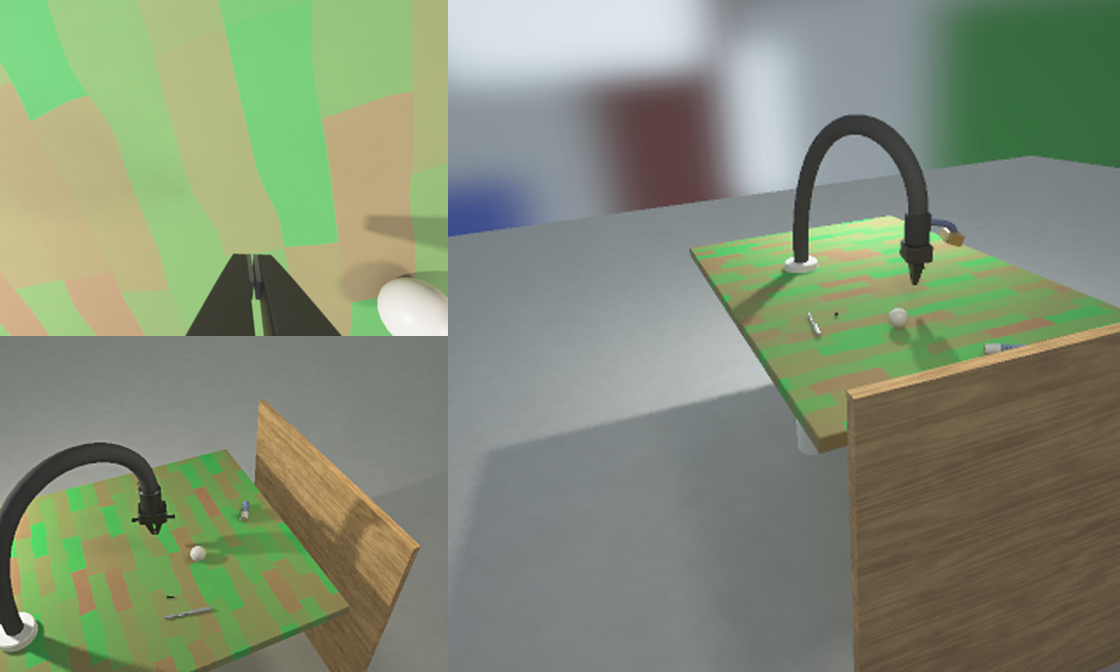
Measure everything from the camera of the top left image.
Centering the tool tip on the ball calls for a sideways translation of 0.095 m right.
Moving straight along its axis, the tool tip reaches the level of the ball after 0.020 m.
Pointing the TCP at the ball means moving it in the image down.
